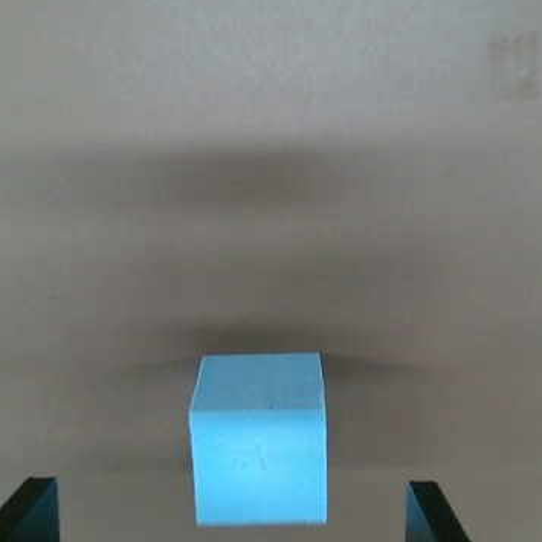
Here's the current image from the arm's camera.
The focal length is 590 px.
Query: Estimate the straight-line distance from the gripper tips to the blue block. Tell me briefly.
Result: The gap between the jaw tips and the blue block is about 3.3 inches.
